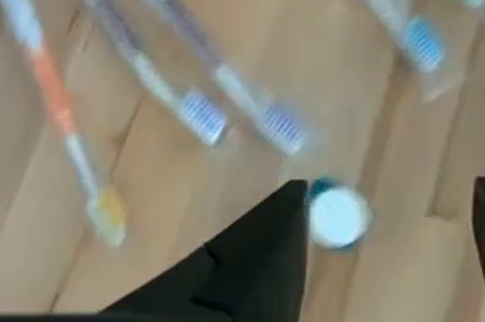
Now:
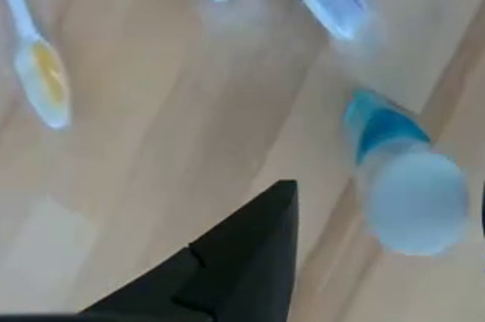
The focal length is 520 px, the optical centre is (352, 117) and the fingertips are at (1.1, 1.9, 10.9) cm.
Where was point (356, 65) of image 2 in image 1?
[306, 166]
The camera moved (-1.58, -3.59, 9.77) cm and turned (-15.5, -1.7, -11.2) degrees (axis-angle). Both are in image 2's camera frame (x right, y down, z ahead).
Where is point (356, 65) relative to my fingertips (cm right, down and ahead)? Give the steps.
In image 1: (306, 166)
Lens distortion: small
With the camera's turn undone = (306, 166) rotated by (15.5, 1.7, 11.2) degrees = (326, 17)
Disparity in y = 17 - 65 = -48 px
Pixels from centre = 17 - 117 = -100 px
Depth = (focal length · move down - pixels from centre · move ahead) / disparity = (520 · (-3.59) - (-100) · 9.77) / (-48) = (-1866.8 - (-977)) / (-48) = -889.8 / (-48) = 18.5 cm
Right of the camera = (x - centre x) · depth / focal length = (356 - 352) · 18.5 / 520 = 0.1 cm
Down from the camera = (y - centre y) · depth / focal length = (65 - 117) · 18.5 / 520 = -1.9 cm
Offset = (right, down, depth) - fingertips = (0.1, -1.9, 18.5) - (1.1, 1.9, 10.9) = (-1.0, -3.8, 7.6) cm
Would the fingertips close on that exact spot? no
